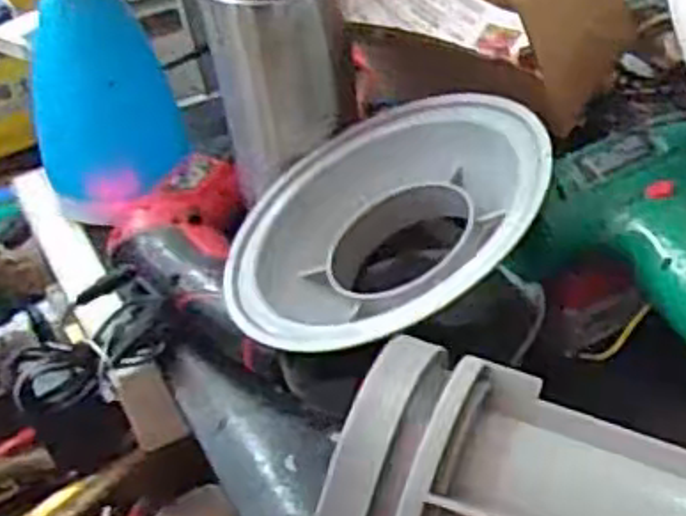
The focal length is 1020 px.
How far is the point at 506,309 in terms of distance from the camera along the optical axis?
443 mm

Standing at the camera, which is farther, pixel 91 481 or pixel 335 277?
pixel 91 481

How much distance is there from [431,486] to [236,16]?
29.9cm

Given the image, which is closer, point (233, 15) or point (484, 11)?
point (233, 15)

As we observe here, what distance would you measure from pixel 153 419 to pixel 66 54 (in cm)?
20.3

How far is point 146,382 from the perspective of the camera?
0.55 metres

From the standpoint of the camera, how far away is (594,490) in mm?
259

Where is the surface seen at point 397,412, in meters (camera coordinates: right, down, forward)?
(0.014, 0.038, 0.253)

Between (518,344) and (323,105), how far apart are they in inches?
6.06

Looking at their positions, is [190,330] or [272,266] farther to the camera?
[190,330]

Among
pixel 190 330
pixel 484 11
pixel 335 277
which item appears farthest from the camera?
pixel 484 11

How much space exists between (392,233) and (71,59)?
20.8cm

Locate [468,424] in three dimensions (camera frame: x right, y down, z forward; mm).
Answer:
(32, 42, 257)

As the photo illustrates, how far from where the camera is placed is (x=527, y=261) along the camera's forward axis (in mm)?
464

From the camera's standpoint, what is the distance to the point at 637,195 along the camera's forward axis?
473 mm

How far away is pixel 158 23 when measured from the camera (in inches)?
32.60

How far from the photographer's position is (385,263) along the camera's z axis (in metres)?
0.50

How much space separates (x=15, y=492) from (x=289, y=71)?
0.35 meters

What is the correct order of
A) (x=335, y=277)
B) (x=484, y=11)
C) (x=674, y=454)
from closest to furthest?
(x=674, y=454)
(x=335, y=277)
(x=484, y=11)

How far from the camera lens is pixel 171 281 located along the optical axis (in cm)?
52.4

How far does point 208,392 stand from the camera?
51.6cm

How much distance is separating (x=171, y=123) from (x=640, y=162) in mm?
294

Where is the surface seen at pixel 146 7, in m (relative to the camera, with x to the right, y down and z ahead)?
(-0.147, -0.190, 0.805)
